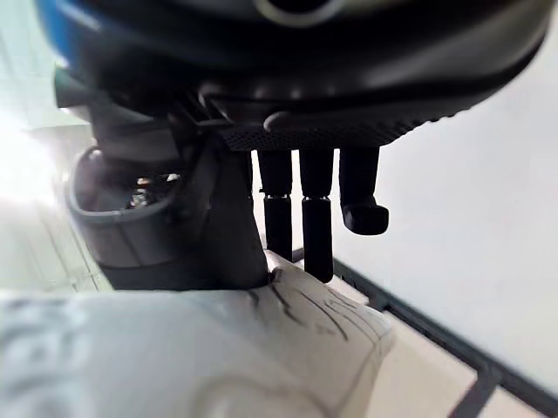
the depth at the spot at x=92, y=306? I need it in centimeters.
Seen from the camera, the spot at x=92, y=306 lies at a depth of 8.0 cm.
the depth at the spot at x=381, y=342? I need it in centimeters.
Seen from the camera, the spot at x=381, y=342 lies at a depth of 10.0 cm.
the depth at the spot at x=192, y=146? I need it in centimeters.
Seen from the camera, the spot at x=192, y=146 lies at a depth of 5.9 cm.
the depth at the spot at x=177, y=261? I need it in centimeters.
Seen from the camera, the spot at x=177, y=261 lies at a depth of 6.7 cm.
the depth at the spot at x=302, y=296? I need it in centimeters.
Seen from the camera, the spot at x=302, y=296 lies at a depth of 9.4 cm.
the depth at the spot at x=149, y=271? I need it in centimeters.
Seen from the camera, the spot at x=149, y=271 lies at a depth of 6.8 cm.
